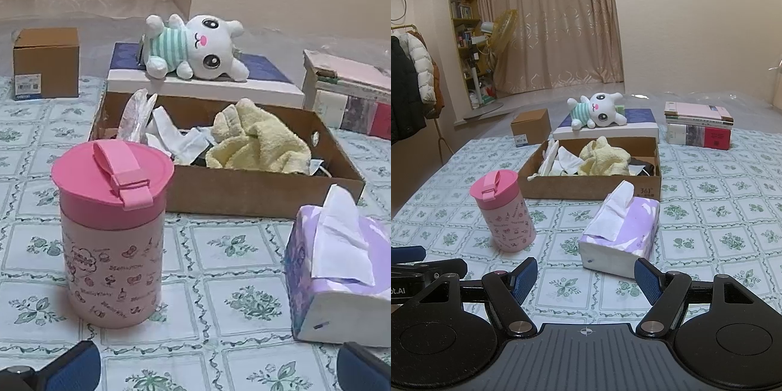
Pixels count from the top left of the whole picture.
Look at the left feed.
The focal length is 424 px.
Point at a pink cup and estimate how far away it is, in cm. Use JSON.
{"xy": [112, 235], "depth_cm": 29.3}
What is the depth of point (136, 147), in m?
0.330
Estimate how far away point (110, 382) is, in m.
0.310
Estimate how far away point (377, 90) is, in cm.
74.7
